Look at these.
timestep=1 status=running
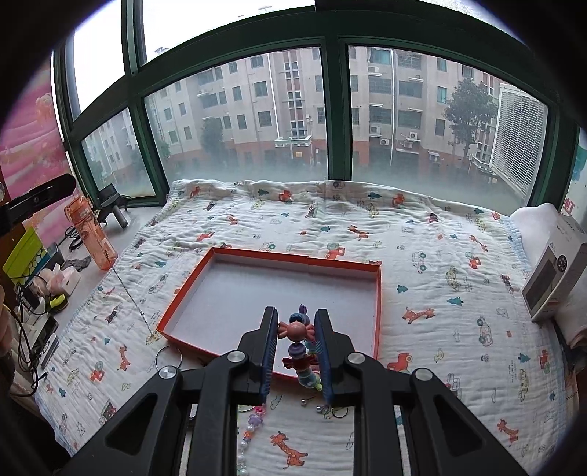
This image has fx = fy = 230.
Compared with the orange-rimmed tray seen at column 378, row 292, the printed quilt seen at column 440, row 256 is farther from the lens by 55 mm.
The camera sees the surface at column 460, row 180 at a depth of 438 mm.
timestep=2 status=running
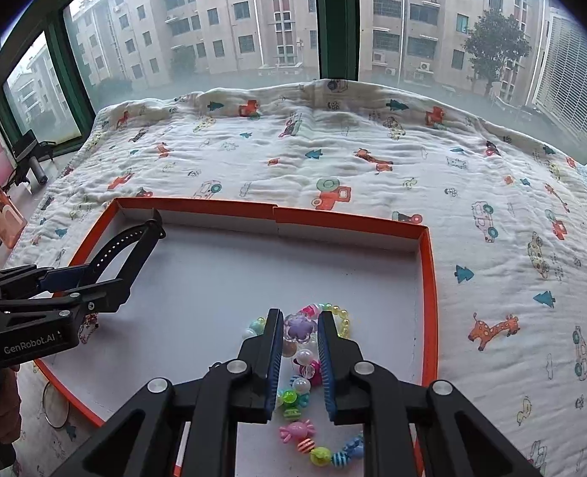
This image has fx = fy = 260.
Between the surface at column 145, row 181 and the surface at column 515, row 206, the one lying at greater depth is the surface at column 145, row 181.
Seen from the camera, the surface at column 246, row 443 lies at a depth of 116 mm.
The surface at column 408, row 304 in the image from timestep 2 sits 165 mm from the camera.
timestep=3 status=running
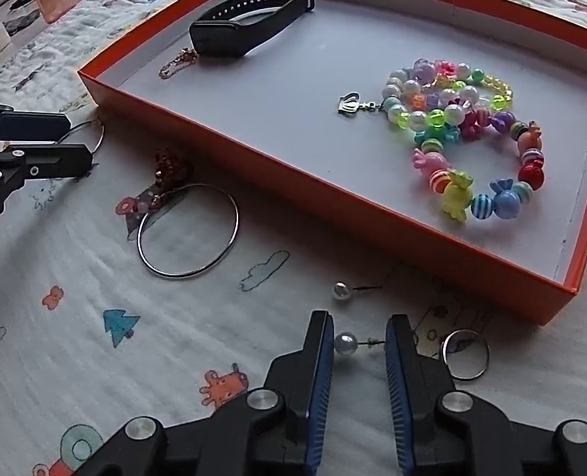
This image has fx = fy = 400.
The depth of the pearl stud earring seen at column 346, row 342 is 128 mm.
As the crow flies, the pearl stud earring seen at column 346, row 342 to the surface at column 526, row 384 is 64 mm.
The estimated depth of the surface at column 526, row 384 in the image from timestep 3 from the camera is 111 mm.
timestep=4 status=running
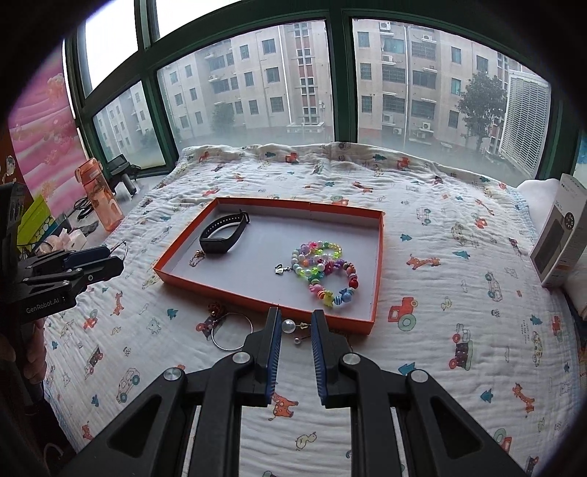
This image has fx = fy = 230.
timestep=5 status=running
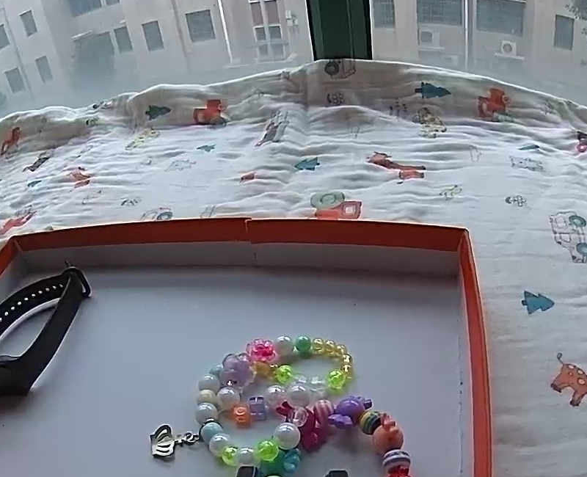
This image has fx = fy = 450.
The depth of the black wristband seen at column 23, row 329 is 244 mm.
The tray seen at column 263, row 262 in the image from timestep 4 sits 309 mm from the camera.
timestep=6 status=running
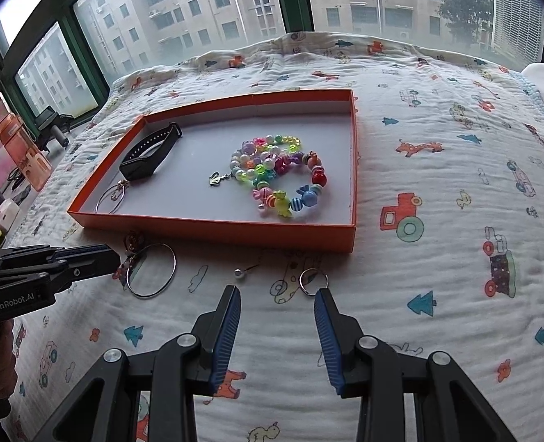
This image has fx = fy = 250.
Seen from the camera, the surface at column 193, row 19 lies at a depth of 416 mm.
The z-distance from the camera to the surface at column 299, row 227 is 145 mm.
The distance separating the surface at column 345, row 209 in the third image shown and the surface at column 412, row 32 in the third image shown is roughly 166 mm.
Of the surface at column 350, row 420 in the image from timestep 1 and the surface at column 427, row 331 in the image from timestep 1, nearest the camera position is the surface at column 350, row 420 in the image from timestep 1.
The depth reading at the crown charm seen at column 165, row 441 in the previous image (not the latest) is 169 mm.
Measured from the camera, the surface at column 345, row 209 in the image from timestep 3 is 139 mm away.
